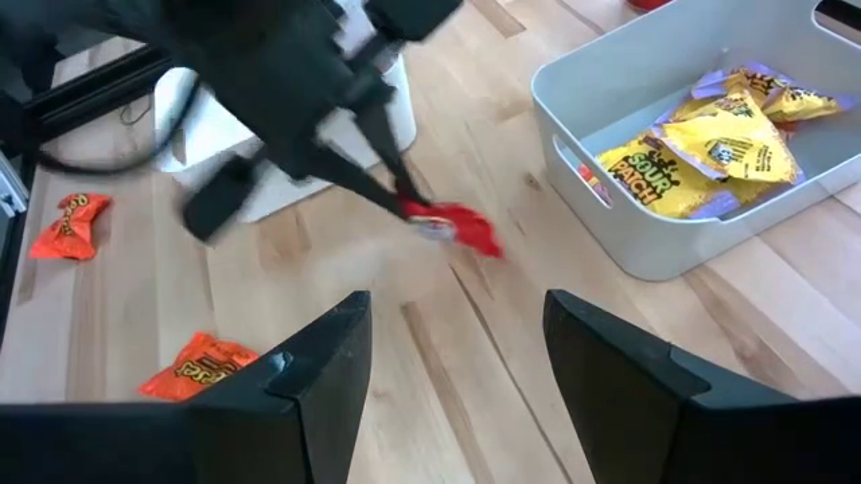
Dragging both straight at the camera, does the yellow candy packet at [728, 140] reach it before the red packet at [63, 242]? Yes
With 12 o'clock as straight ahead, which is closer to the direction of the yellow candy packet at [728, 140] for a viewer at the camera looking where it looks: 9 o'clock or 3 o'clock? 3 o'clock
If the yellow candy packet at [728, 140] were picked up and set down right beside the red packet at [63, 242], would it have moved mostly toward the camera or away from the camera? Away from the camera
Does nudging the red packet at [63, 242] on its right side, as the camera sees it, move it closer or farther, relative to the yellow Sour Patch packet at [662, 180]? Farther
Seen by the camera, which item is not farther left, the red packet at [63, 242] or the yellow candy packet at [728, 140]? The yellow candy packet
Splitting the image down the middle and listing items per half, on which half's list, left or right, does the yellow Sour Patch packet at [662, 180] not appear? Left
